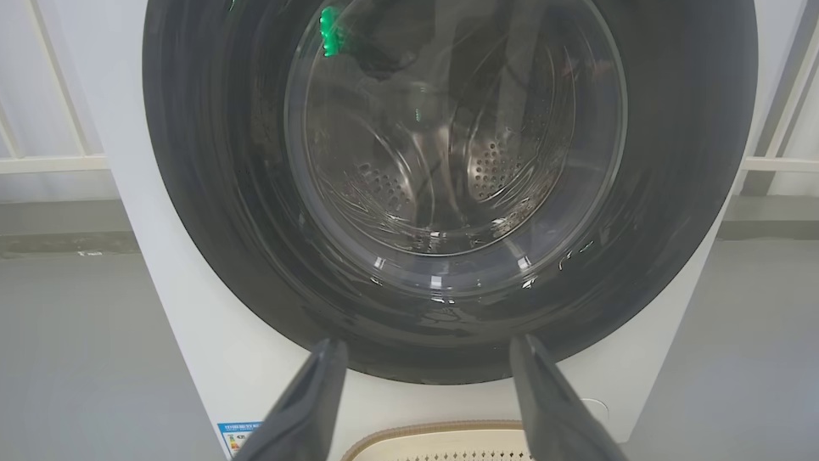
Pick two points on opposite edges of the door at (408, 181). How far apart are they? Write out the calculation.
Actual span ≈ 46.6 cm
Endpoints: (163, 181), (732, 181)
Apparent span = 732 − 163 = 569 px
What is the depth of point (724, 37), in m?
0.303
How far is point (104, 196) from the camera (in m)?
1.162
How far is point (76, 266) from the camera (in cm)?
101.4
